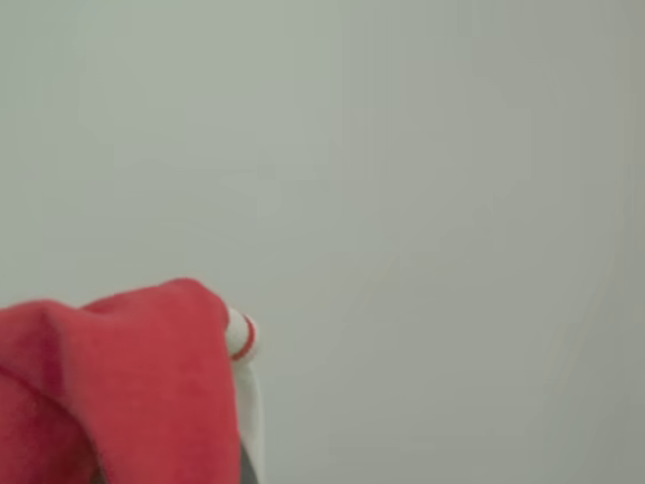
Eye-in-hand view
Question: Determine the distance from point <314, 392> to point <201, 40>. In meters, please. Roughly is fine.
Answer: Somewhere around 0.36 m.

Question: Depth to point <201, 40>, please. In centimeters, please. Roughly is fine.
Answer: I'd say 48 cm.

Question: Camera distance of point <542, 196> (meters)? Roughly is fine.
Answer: The depth is 0.70 m.

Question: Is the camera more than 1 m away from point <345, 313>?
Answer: no

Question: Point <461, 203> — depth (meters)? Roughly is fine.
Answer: It's 0.65 m away.

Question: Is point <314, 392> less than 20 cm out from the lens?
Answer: no

